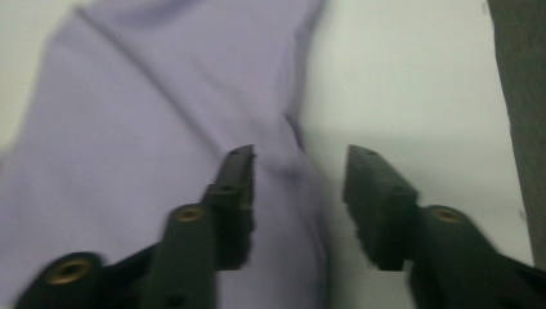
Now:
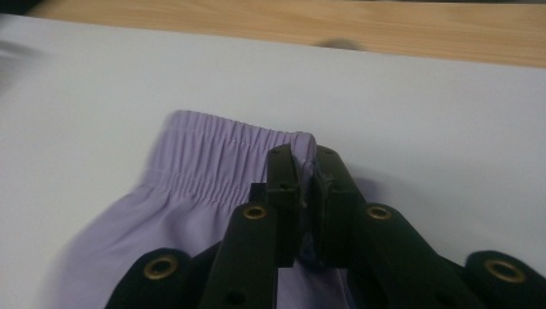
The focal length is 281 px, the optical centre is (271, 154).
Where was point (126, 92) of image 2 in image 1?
out of view
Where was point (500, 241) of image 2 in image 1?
out of view
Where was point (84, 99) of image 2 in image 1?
out of view
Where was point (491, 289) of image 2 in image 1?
on the gripper
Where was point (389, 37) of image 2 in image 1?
out of view
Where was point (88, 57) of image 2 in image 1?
out of view
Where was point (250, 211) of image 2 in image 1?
on the gripper
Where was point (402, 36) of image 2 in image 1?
out of view
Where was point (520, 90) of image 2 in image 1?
out of view
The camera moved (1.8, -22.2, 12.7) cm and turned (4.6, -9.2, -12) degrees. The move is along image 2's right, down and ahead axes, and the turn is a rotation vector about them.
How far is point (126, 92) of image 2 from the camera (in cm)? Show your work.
Match in image 1: out of view, so can't triangulate
Depth ≈ 25.8 cm
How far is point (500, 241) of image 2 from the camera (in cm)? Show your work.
Match in image 1: out of view, so can't triangulate
Depth ≈ 12.7 cm
